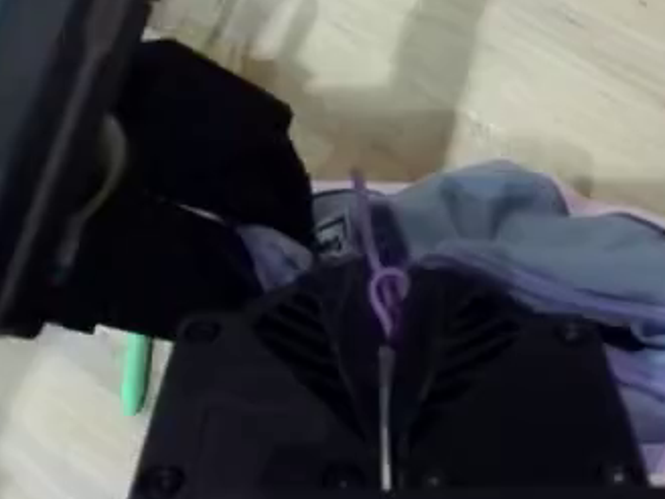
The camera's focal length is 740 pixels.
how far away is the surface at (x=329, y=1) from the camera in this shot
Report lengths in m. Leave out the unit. 0.345
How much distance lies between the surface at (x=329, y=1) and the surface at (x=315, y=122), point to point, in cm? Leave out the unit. 5.8
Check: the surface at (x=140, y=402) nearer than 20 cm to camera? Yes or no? no
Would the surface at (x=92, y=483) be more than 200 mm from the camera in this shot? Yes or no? yes
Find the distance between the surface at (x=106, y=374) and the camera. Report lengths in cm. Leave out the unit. 37.1
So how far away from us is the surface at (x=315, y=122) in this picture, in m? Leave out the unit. 0.348
